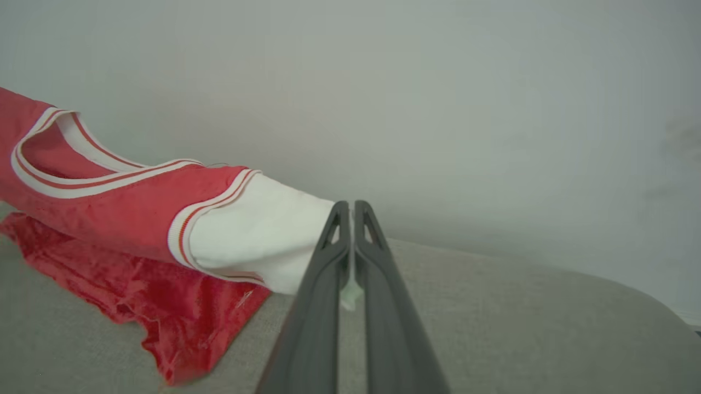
depth from camera for point (179, 47) Answer: 33.1 centimetres from the camera.
What is the depth separation between point (266, 72) and point (487, 229), the farther of the two? Answer: About 11.3 centimetres further away.
I'd like to know the distance between point (285, 150) and point (266, 72). Answer: My estimate is 11.3 centimetres.
How far is point (634, 22) from where the picture was taken? Answer: About 24.6 centimetres from the camera.
How far back from the lens is point (285, 150)? Answer: 40.7 centimetres.
What is the distance between the camera and point (572, 145)? Answer: Around 33.5 centimetres.
Let me check the distance from point (179, 47) to point (634, 22). Answer: Approximately 50.7 centimetres.
